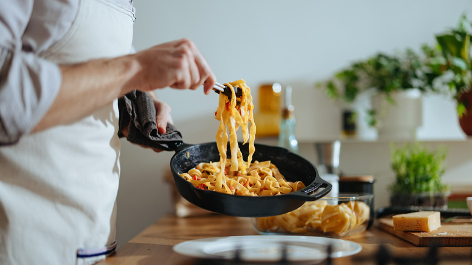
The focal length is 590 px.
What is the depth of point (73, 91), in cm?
80.7
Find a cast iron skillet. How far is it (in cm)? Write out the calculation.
Pixel: (241, 202)
Endpoints: (172, 172), (330, 189)
Size in the image = sqrt((330 - 172)^2 + (189 - 172)^2) = 159 px
Physical size: about 25.8 cm
Distance = focal length * physical size / size in the image = 590 * 25.8 / 159 = 95.7 cm
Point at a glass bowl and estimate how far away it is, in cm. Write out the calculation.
Pixel: (322, 218)
Endpoints: (253, 227), (369, 209)
Size in the image = sqrt((369 - 253)^2 + (227 - 209)^2) = 117 px
Physical size: about 22.5 cm
Distance = focal length * physical size / size in the image = 590 * 22.5 / 117 = 113.5 cm
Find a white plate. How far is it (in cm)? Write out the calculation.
Pixel: (268, 248)
Endpoints: (173, 248), (360, 248)
Size in the image = 360 - 173 = 187 px
Physical size: about 29.8 cm
Distance = focal length * physical size / size in the image = 590 * 29.8 / 187 = 94.0 cm
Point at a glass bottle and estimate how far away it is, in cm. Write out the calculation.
Pixel: (288, 124)
Endpoints: (287, 86), (289, 150)
Size in the image = sqrt((289 - 287)^2 + (150 - 86)^2) = 64 px
Physical size: about 17.6 cm
Distance = focal length * physical size / size in the image = 590 * 17.6 / 64 = 162.2 cm
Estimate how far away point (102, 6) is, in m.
0.90
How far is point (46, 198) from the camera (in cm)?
85.9
